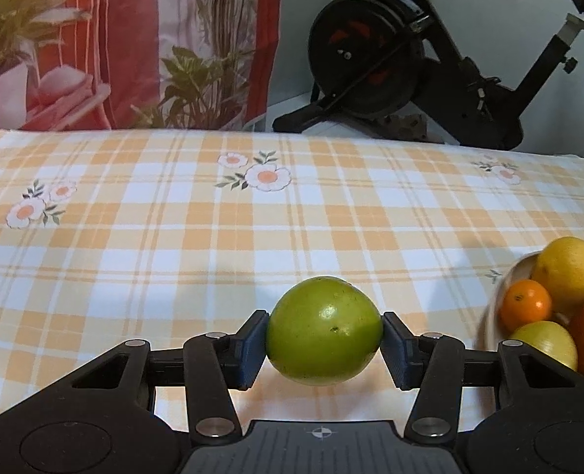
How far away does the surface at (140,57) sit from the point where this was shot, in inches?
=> Approximately 21.1 in
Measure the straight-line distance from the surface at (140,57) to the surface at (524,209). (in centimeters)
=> Approximately 61.0 cm
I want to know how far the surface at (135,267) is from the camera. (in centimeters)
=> Approximately 22.2 cm
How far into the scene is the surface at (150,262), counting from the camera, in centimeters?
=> Approximately 22.6 cm
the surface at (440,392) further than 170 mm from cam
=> No
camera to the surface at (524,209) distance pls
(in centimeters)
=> Approximately 31.3 cm
